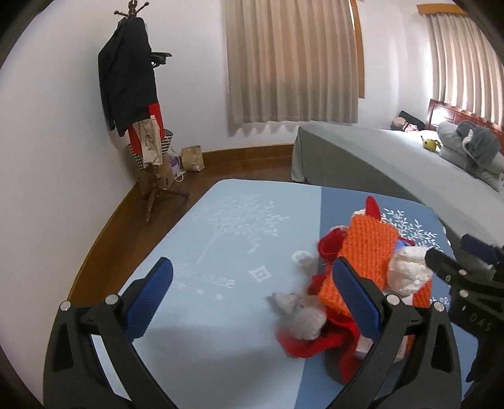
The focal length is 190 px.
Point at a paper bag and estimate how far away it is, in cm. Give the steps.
Location: (192, 154)
Opposite edges: (180, 161), (203, 157)
Apparent size = sqrt((203 - 180)**2 + (161 - 157)**2) = 23 px
Actual size ~ 24.9 cm
Depth = focal length * actual size / apparent size = 190 * 24.9 / 23 = 205.7 cm
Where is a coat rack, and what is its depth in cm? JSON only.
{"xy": [152, 192], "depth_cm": 134.9}
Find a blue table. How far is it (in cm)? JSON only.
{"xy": [227, 239], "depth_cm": 33.1}
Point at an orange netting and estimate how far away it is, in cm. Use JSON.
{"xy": [369, 252], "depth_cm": 18.3}
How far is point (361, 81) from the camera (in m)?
1.836
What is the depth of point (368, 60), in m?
1.679
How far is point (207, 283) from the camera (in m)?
0.252
